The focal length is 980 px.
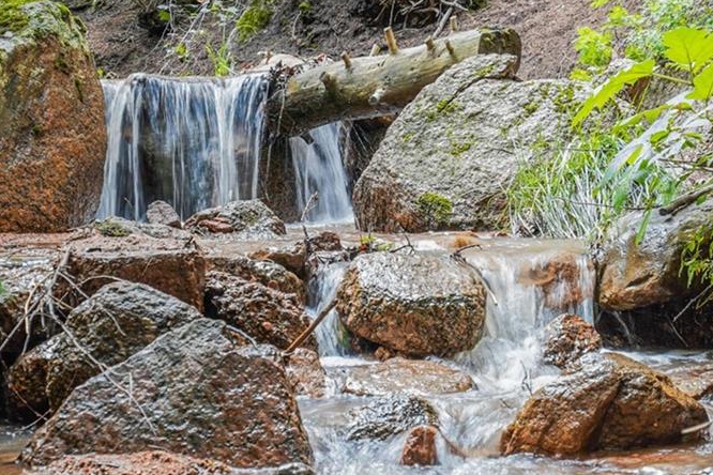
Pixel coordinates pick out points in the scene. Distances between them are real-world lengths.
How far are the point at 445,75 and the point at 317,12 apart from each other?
3573 millimetres

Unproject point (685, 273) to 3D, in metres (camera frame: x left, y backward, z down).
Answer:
(-1.86, -5.61, 0.20)

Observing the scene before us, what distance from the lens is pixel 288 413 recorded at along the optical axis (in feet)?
14.0

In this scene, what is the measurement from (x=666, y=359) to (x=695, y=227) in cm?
77

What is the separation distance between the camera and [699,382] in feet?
16.1

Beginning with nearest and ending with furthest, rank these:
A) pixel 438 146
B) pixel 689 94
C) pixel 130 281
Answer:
pixel 689 94 < pixel 130 281 < pixel 438 146

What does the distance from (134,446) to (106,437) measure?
0.46 ft

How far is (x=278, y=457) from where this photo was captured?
4.16 m

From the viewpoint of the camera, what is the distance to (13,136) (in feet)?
24.9

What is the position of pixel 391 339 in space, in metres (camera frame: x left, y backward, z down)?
(-0.20, -5.90, 0.61)

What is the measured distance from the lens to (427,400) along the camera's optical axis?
16.1ft

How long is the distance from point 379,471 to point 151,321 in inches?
55.6

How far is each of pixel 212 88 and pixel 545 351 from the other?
17.5ft

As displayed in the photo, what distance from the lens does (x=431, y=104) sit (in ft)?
29.1

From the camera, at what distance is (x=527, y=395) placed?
498cm

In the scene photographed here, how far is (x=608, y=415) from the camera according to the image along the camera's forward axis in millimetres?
4337

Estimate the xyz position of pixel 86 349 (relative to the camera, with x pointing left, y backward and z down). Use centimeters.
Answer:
(128, -462, 53)

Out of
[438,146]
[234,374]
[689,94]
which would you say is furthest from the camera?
[438,146]

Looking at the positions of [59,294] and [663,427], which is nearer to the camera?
[663,427]

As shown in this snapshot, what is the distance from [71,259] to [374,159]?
4.11 metres

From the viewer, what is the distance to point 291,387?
443 cm

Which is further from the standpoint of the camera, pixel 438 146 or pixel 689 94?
pixel 438 146

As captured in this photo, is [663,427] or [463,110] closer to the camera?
[663,427]
